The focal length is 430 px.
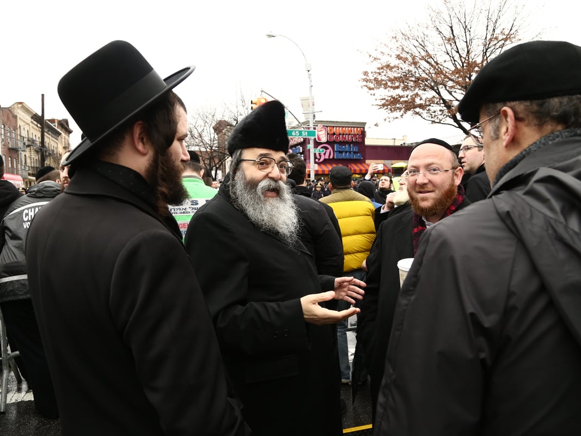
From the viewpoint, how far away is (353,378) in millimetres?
3002

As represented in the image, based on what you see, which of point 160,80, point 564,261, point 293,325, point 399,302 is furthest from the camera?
point 293,325

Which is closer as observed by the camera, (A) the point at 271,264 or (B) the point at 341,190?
(A) the point at 271,264

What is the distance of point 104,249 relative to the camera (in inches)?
50.3

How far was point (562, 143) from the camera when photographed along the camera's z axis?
125 cm

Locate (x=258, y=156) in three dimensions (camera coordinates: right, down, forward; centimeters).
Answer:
(-21, -40, 277)

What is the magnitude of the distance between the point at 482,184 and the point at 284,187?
7.07 feet

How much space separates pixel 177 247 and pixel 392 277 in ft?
5.73

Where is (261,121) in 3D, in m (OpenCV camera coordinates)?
(-0.19, -0.63, 2.76)

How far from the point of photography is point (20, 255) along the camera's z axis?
3.75m

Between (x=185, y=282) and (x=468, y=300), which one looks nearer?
(x=468, y=300)

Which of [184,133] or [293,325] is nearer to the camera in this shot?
[184,133]

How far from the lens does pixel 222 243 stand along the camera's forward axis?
91.5 inches

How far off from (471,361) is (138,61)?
1432mm

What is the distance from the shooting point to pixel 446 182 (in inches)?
117

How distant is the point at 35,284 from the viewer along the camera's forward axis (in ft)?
4.72

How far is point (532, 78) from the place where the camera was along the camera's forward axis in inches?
50.7

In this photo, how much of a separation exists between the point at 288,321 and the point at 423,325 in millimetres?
1097

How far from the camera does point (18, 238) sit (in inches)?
149

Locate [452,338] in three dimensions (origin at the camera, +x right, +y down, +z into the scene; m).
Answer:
(0.42, 0.31, 1.11)

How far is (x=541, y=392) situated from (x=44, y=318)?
1.46 m

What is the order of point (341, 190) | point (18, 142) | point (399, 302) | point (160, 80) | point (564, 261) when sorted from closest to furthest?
point (564, 261)
point (399, 302)
point (160, 80)
point (341, 190)
point (18, 142)

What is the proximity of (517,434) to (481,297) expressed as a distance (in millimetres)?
354
